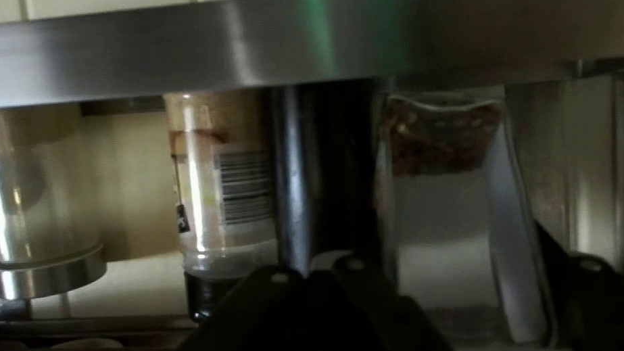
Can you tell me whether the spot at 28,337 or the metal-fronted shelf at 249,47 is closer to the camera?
I'd say the metal-fronted shelf at 249,47.

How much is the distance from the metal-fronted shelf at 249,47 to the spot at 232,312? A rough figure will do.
I get 8 cm.

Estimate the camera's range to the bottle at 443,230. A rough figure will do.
Approximately 15 cm.

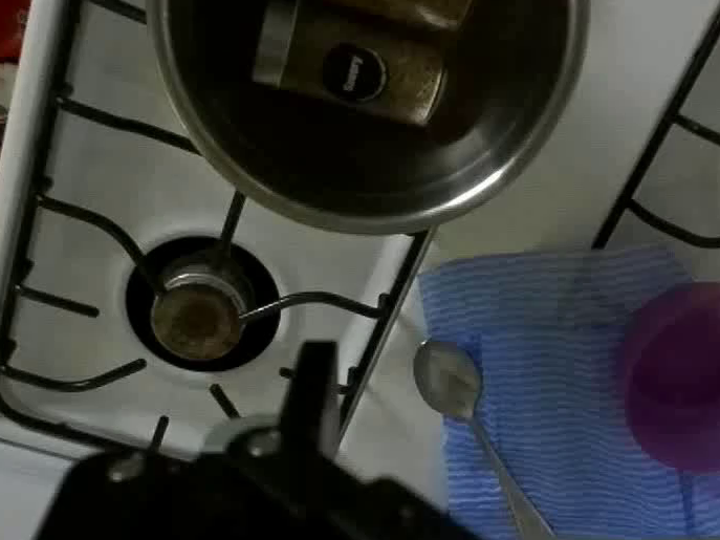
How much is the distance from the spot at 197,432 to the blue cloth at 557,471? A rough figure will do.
I get 25 cm.

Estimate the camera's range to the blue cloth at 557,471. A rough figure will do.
Approximately 51 cm.

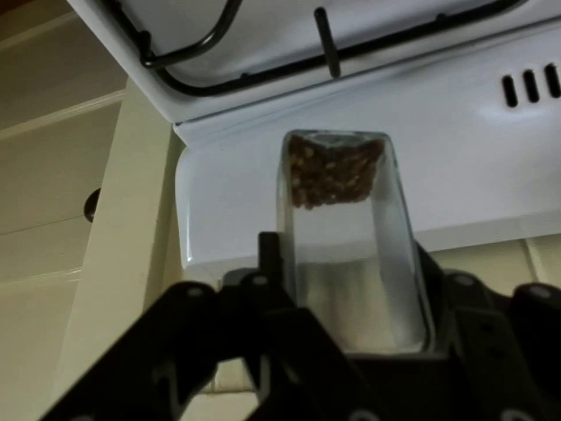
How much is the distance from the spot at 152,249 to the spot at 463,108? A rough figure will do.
I get 29 cm.

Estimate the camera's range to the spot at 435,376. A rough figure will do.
Approximately 9 cm.

